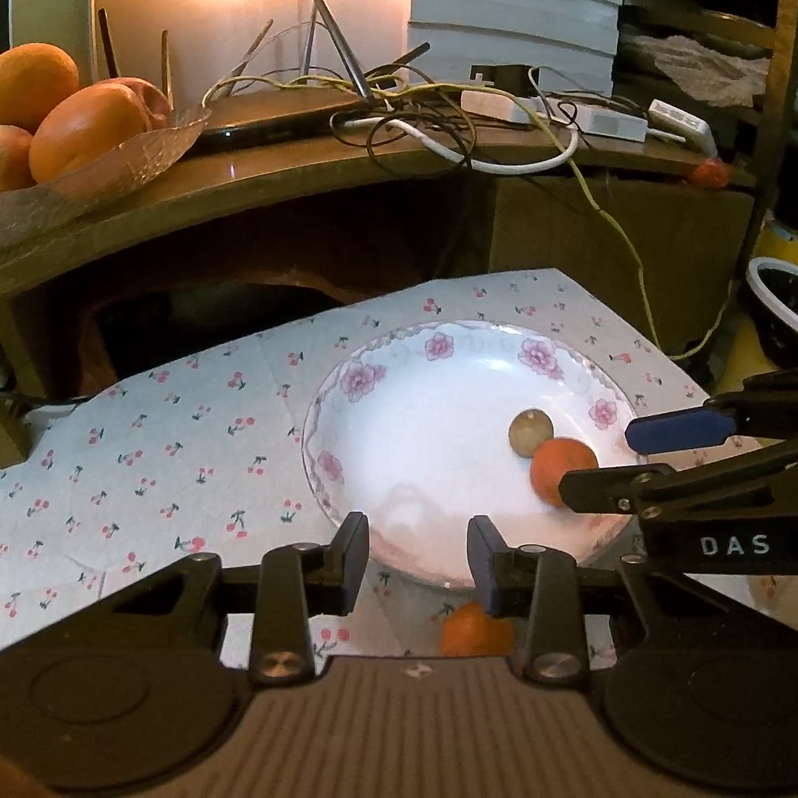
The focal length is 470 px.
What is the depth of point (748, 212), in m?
0.482
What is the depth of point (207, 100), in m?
0.380
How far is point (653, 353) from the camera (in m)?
0.333
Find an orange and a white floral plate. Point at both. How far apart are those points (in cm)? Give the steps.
Orange: at (563, 455), depth ~ 22.4 cm
White floral plate: at (405, 440), depth ~ 26.4 cm
Difference across the image ~ 7.9 cm
Depth difference = 26.4 - 22.4 = 4.0 cm
Straight-line distance = sqrt(difference across the image**2 + depth difference**2) = sqrt(7.9**2 + 4.0**2) = 8.9 cm
